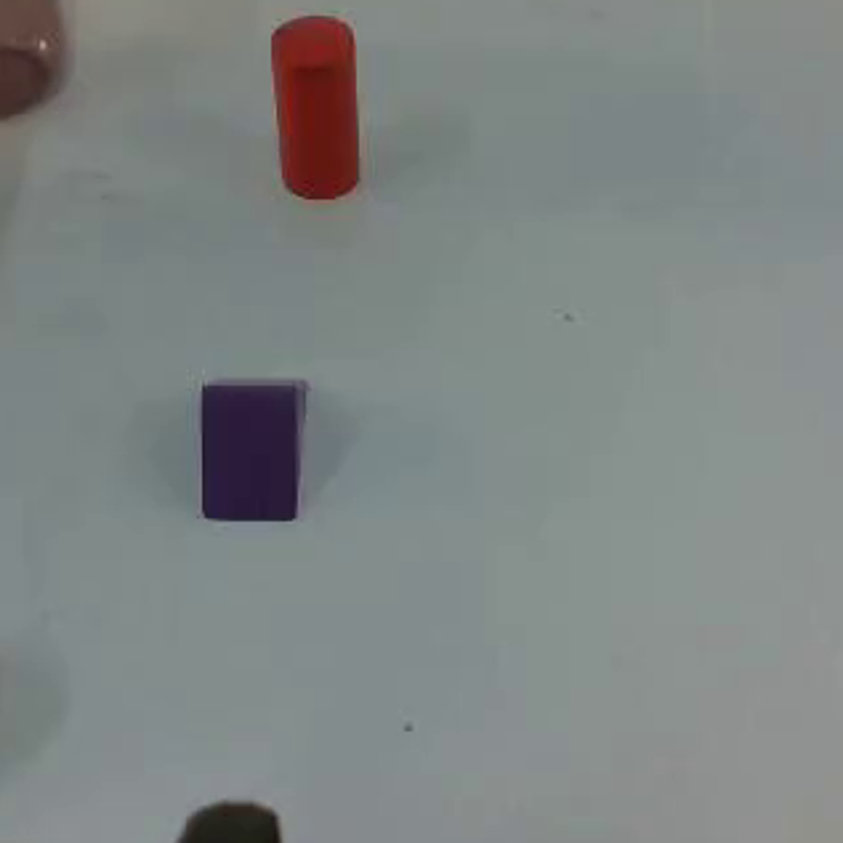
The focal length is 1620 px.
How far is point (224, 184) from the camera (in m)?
0.606
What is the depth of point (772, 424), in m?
0.518
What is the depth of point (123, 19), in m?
0.678
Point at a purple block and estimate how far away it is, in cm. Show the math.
Location: (253, 418)
Endpoints: (255, 381), (255, 519)
Span in the image = 519 - 381 = 138 px
True span ≈ 4.4 cm
Distance = focal length * true span / span in the image = 1620 * 4.4 / 138 = 51.7 cm
